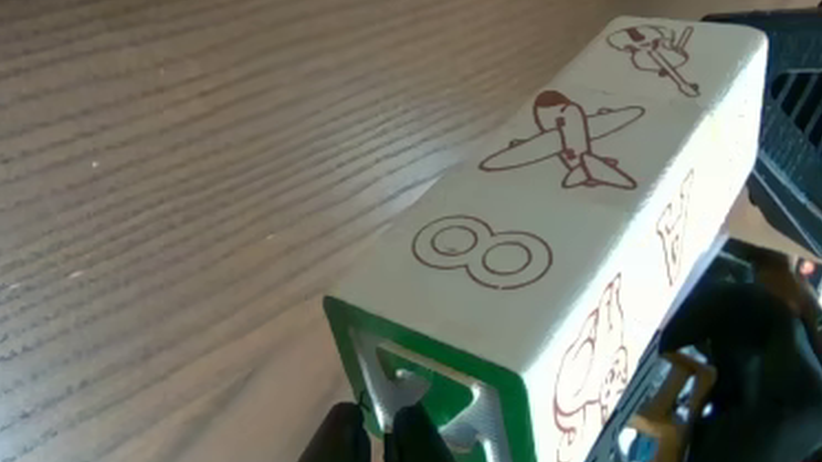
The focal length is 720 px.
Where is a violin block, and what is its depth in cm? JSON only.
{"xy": [496, 308], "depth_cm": 9.2}
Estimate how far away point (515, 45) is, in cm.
29.0
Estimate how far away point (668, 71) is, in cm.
12.8
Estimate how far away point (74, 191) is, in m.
0.15
